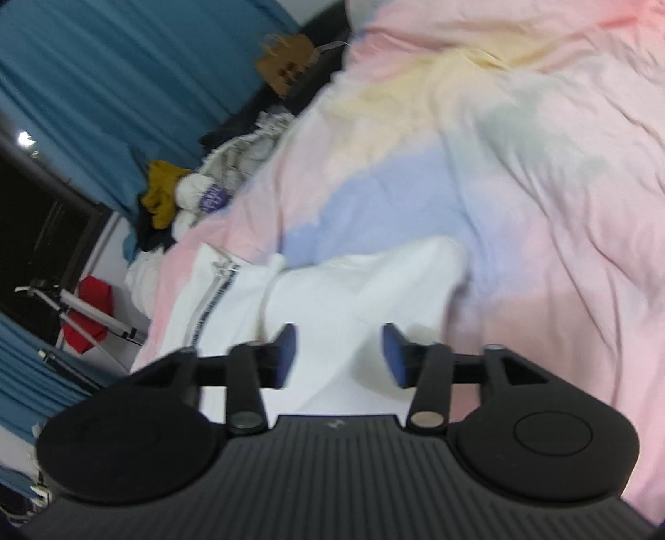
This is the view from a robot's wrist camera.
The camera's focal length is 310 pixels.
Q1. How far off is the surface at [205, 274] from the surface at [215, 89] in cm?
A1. 128.3

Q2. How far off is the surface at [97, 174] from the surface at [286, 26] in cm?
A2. 123.7

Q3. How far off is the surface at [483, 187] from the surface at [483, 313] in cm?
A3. 12.3

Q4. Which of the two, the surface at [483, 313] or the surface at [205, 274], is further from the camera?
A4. surface at [205, 274]

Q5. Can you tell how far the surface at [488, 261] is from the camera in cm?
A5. 24.3

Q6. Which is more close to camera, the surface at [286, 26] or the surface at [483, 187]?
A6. surface at [483, 187]

